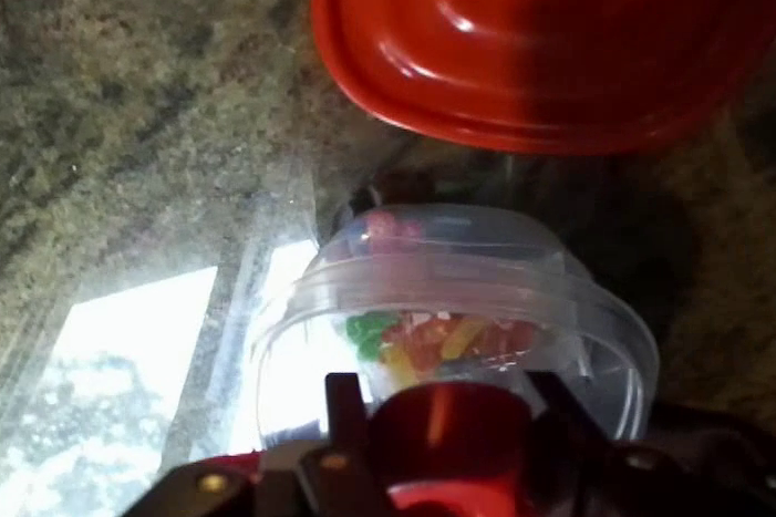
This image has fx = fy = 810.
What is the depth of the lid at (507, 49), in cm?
27.5
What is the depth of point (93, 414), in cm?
53.2
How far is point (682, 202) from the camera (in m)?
0.340
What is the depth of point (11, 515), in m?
0.662
